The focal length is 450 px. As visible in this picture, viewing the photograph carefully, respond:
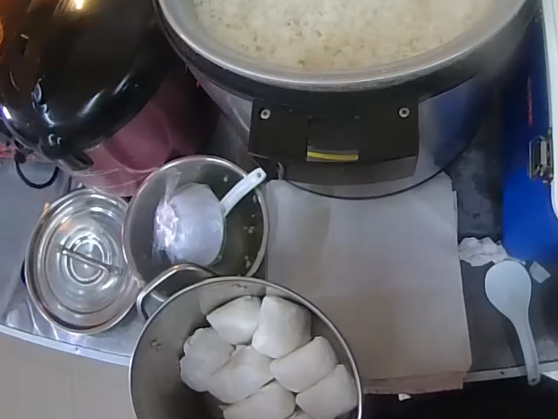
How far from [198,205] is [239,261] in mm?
101

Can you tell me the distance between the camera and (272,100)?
1.053 feet

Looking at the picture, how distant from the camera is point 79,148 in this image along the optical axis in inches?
18.67

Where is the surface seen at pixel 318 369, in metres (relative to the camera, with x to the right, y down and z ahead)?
(0.037, 0.181, 0.483)

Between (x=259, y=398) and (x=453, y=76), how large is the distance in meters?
0.400

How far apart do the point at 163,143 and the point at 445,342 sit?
1.445ft

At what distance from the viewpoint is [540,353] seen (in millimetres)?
497

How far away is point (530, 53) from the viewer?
1.282ft

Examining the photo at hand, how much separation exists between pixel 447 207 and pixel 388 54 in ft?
0.803

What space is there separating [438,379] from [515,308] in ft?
0.440

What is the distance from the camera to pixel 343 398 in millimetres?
471

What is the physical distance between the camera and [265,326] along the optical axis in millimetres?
494

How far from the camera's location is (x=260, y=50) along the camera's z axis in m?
0.437

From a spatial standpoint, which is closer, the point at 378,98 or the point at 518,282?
the point at 378,98

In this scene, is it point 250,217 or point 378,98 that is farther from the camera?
point 250,217

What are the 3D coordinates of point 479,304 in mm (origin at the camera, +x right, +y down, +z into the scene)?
(249, 129, 527)

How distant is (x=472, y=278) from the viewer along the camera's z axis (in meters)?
0.541

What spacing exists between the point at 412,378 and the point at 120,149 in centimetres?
45.9

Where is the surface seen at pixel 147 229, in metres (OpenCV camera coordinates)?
(-0.171, 0.029, 0.564)

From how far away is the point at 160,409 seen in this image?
463 mm
